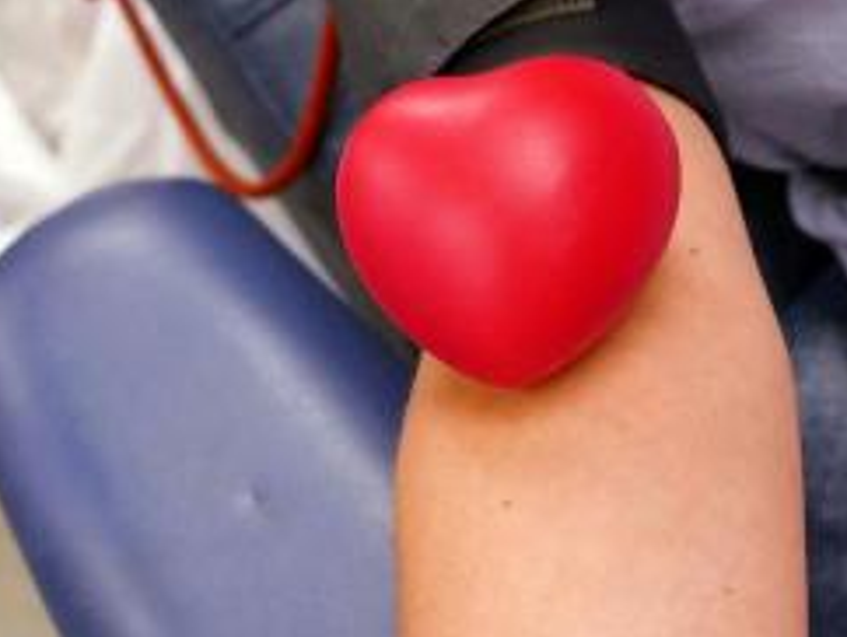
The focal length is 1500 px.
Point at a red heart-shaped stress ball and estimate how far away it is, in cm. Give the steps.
Pixel: (509, 211)
Endpoints: (365, 278), (673, 134)
Apparent span = √((673 − 365)² + (278 − 134)²) = 340 px
True span ≈ 7.2 cm
Distance = focal length × true span ÷ apparent span = 1500 × 7.2 ÷ 340 = 31.8 cm
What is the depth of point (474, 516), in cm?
33.8
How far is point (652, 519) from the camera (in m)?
0.331
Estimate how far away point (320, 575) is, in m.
0.401
